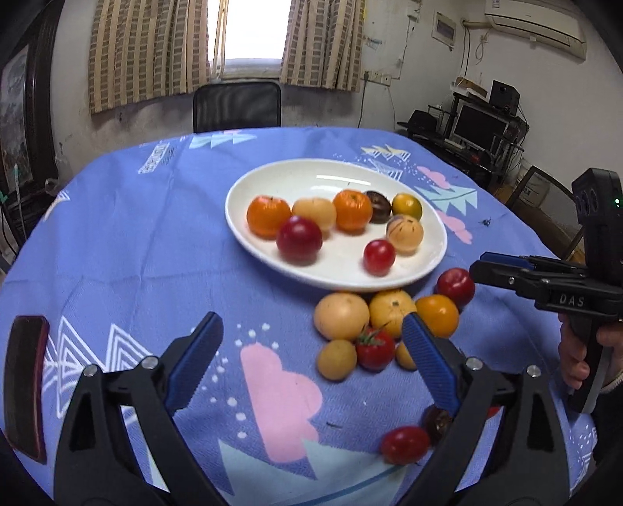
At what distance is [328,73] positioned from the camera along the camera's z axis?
39.71 inches

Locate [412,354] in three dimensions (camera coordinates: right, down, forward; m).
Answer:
(0.048, 0.050, 0.097)

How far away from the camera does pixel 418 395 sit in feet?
0.457

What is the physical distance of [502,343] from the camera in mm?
169

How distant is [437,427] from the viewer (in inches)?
4.03

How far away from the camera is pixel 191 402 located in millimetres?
121

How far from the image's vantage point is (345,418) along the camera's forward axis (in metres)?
0.126

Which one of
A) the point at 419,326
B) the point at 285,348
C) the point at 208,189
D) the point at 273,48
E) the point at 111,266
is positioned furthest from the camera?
the point at 273,48

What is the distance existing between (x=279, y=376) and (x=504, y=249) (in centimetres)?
36.9

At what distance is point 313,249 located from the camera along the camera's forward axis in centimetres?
20.7

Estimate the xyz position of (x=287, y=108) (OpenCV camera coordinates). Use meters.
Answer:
(-0.138, -0.822, 1.246)

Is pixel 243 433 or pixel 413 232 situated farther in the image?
pixel 413 232

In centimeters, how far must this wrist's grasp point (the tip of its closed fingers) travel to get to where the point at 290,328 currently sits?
5.9

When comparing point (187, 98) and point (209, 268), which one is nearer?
point (209, 268)

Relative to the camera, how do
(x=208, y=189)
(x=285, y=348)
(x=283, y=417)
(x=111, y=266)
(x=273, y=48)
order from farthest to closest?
1. (x=273, y=48)
2. (x=208, y=189)
3. (x=111, y=266)
4. (x=285, y=348)
5. (x=283, y=417)

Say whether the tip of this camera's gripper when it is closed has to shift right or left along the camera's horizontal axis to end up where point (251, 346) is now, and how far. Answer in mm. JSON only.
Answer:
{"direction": "left", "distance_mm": 44}

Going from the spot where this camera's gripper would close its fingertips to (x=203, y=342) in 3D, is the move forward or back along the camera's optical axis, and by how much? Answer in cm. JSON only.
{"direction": "back", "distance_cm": 4.1}

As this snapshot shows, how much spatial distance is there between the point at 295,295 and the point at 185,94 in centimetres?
131.1

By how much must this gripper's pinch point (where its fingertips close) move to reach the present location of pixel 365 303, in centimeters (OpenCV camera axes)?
(4.2, 0.8, 4.6)

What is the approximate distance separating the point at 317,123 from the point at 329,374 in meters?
1.489

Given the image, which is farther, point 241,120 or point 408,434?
point 241,120

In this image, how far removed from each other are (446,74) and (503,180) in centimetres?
94.6

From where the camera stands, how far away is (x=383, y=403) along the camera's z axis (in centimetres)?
13.6

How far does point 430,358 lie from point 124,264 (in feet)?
0.884

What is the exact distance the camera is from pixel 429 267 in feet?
0.639

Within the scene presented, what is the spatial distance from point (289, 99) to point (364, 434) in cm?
148.0

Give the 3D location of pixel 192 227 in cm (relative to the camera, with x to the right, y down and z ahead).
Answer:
(-13.8, -2.4, 25.5)
